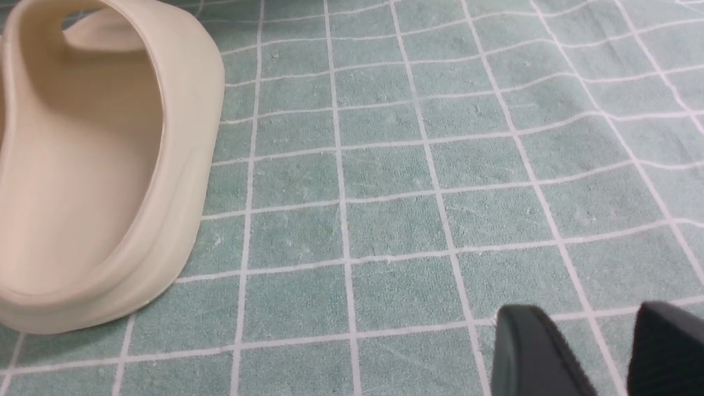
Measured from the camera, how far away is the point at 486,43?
404mm

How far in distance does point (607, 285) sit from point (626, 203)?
1.99 inches

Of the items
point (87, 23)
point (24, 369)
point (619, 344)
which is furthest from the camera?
point (87, 23)

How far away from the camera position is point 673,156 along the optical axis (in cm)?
31.2

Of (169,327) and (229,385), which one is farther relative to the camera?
(169,327)

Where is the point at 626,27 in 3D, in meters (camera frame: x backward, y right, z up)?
(-0.400, 0.171, 0.107)

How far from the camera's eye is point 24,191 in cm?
30.0

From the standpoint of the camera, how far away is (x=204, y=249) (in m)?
0.305

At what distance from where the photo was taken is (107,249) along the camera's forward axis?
29.6 cm

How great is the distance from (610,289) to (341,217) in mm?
124

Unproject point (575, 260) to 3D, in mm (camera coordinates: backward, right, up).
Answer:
(-272, 96, -27)

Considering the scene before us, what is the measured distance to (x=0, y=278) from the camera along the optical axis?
0.869ft

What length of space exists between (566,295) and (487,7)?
247 millimetres

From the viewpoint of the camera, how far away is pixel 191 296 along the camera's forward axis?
28.5cm

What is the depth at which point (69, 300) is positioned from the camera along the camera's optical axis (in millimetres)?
251

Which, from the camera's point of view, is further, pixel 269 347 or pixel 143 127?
pixel 143 127

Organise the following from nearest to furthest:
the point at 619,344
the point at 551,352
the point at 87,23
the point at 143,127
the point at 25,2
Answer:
the point at 551,352 < the point at 619,344 < the point at 25,2 < the point at 143,127 < the point at 87,23

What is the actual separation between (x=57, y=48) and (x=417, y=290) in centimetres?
24.0

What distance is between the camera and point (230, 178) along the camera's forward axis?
0.342m

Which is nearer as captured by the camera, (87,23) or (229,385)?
(229,385)

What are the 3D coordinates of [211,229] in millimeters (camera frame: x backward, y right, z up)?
(-315, -71, -16)

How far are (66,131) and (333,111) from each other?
14.8 cm

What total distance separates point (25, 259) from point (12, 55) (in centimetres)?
10.2
